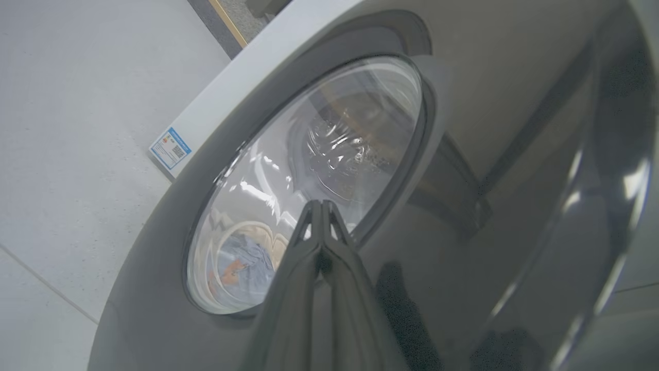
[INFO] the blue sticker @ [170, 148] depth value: 22.9 in.
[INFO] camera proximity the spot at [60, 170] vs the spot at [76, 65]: The spot at [60, 170].
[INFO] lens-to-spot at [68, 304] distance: 16.5 in.
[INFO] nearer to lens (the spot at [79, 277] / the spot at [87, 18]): The spot at [79, 277].
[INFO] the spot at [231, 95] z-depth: 18.4 in.
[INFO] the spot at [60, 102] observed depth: 20.7 in.
